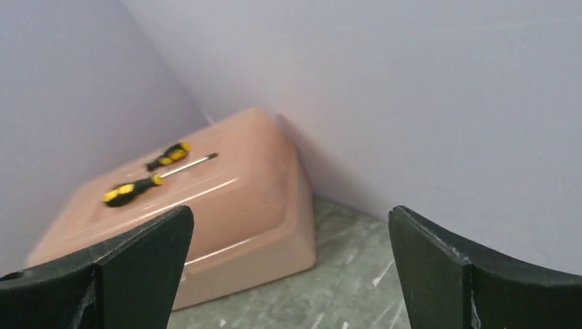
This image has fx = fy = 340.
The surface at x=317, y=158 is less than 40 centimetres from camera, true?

no

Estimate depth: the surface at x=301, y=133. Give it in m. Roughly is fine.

Its depth is about 0.53 metres.

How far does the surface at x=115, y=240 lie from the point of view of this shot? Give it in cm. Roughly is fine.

Close to 11 centimetres.

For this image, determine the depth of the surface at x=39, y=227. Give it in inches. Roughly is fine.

Maybe 25 inches.

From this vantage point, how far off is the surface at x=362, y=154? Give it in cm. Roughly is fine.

I'd estimate 45 centimetres.

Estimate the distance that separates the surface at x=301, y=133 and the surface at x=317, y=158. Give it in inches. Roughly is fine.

My estimate is 2 inches.

